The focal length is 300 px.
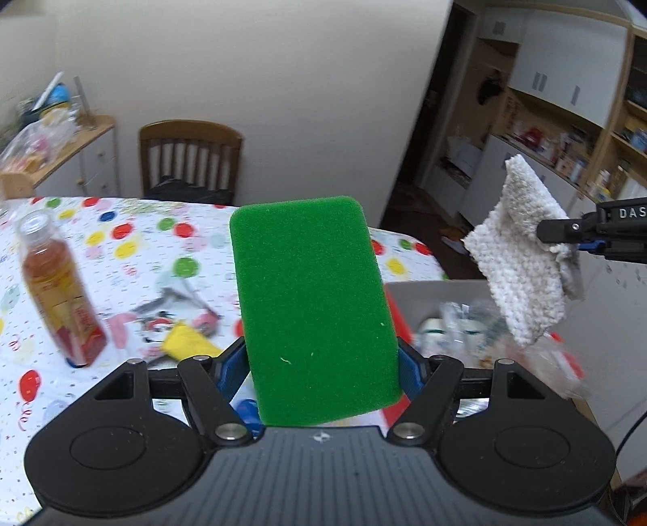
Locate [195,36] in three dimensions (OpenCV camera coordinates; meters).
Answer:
(-0.460, -0.855, 0.792)

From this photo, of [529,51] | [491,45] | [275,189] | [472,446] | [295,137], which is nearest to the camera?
[472,446]

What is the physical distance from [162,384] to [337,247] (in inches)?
3.52

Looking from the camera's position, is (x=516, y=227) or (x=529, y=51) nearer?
(x=516, y=227)

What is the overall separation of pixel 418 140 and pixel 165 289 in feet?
10.084

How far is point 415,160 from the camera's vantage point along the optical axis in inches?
116.56

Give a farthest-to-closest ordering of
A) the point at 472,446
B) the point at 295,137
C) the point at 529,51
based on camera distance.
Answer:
the point at 529,51 > the point at 295,137 > the point at 472,446

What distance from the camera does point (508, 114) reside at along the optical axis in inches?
76.87

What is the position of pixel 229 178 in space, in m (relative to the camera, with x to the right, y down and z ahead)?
(-0.355, -0.356, 1.105)

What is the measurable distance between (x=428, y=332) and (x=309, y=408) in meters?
0.326

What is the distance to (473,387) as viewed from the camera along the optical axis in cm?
8.4

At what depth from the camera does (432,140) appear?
278.8 centimetres

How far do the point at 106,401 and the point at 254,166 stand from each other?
4.109 ft

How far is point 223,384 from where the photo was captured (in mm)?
96

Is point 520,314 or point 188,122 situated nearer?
point 520,314

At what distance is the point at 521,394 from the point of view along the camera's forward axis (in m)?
0.074

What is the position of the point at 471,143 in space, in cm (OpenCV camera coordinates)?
(147.1, -123.7, 251.4)

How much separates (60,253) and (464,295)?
50.8 cm

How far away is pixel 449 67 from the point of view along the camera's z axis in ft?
7.628

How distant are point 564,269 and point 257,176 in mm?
1218

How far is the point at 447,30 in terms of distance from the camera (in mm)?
2054

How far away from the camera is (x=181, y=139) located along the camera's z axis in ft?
3.404

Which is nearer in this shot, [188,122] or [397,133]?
[188,122]
